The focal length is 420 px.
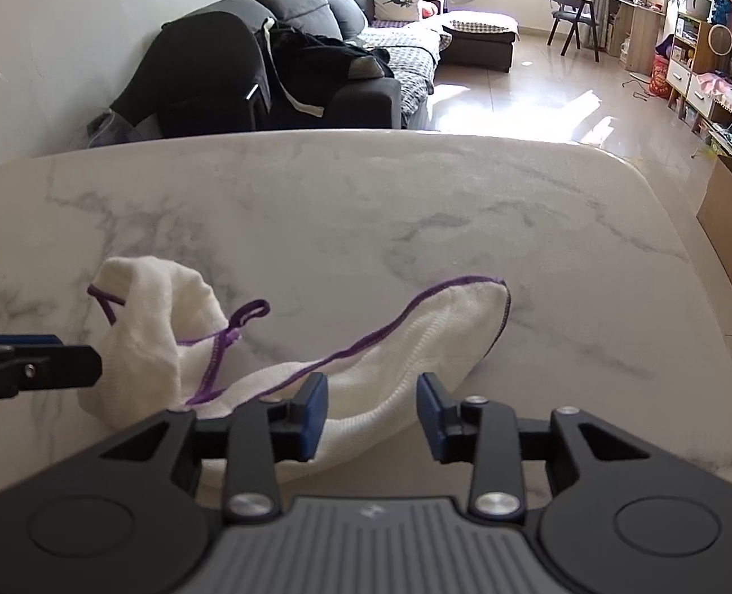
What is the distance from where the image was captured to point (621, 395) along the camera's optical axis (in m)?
0.206

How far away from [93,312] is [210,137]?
28.8cm

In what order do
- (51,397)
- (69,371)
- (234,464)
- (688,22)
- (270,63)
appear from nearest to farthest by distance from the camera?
(234,464)
(69,371)
(51,397)
(270,63)
(688,22)

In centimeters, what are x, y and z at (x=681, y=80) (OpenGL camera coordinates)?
(234.9, 159.3, -215.3)

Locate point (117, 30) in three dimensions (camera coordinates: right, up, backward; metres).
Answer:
(-0.796, 0.830, -0.954)

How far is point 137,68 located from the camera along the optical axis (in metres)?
0.997

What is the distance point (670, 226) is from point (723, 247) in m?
1.562

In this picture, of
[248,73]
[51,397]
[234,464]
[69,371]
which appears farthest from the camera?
[248,73]

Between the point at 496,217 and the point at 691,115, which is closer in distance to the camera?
the point at 496,217

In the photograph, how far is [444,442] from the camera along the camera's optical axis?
0.093 meters

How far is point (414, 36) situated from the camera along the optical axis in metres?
2.229

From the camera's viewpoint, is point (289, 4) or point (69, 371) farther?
point (289, 4)

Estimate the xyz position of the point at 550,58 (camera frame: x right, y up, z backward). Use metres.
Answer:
(1.716, 2.217, -3.199)

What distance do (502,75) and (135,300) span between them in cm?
336.2

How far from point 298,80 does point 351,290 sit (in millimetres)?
1076

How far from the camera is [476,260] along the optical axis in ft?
0.956

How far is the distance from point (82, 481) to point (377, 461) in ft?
0.508

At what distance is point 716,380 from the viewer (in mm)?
198

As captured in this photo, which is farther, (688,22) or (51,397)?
(688,22)

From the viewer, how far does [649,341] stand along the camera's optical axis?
8.96 inches

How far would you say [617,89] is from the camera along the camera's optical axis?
2.693m

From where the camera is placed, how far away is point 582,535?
0.154 feet

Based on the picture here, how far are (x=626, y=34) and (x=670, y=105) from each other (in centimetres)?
144.0
